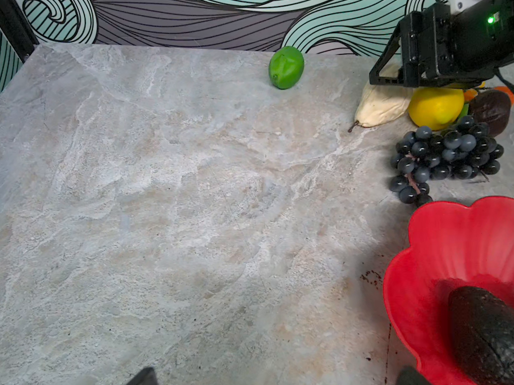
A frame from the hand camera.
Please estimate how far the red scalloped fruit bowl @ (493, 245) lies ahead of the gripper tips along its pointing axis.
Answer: Estimated 18.1 cm.
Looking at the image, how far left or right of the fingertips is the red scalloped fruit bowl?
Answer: 22.3 cm right, roughly.
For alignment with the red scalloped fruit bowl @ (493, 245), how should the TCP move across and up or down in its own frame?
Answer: Go 22.3 cm right and 6.7 cm down.
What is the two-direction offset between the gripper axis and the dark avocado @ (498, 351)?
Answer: Shift 16.1 cm right and 8.5 cm down.
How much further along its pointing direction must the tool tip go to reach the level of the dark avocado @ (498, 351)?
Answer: I'd say 7.6 cm.
